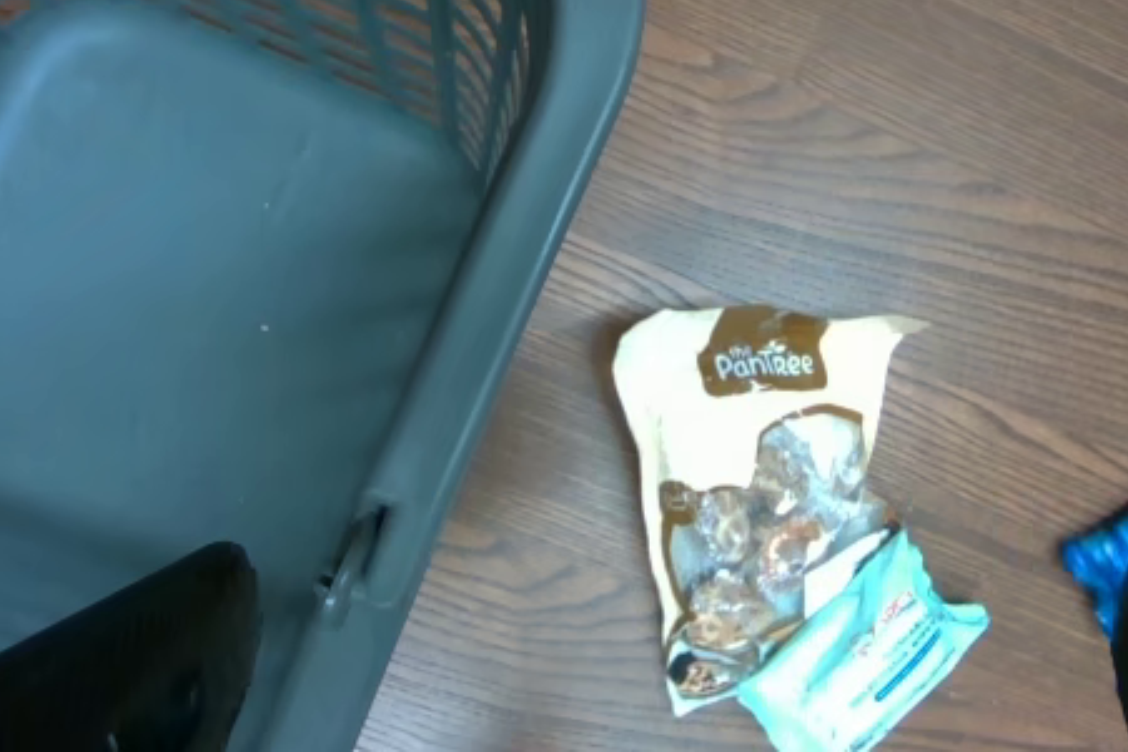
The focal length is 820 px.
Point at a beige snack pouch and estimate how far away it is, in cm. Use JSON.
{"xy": [748, 379], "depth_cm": 40.1}
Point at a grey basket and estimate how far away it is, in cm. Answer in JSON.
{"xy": [251, 63], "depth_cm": 38.9}
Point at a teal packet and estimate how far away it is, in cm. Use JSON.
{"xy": [881, 642], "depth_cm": 40.8}
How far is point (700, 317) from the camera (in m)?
0.37
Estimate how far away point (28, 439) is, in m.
0.37
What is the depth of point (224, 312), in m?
0.38
